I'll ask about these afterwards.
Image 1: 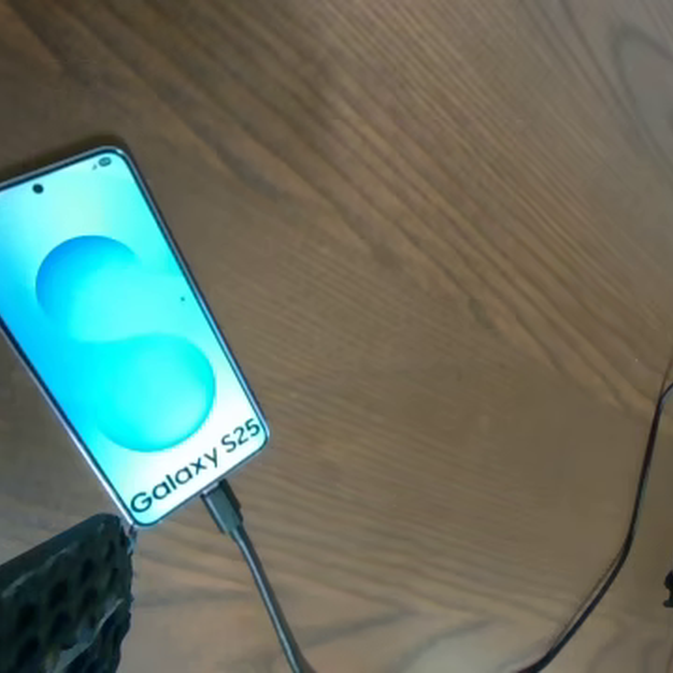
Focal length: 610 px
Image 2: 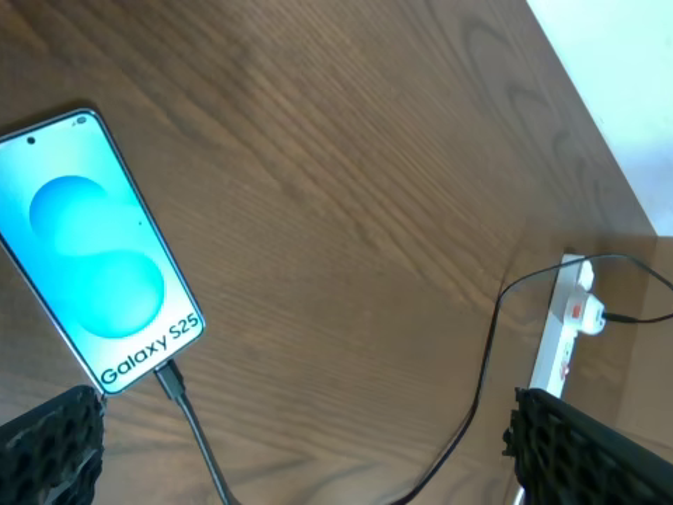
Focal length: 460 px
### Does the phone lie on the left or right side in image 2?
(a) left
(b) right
a

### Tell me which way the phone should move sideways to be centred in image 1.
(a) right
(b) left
a

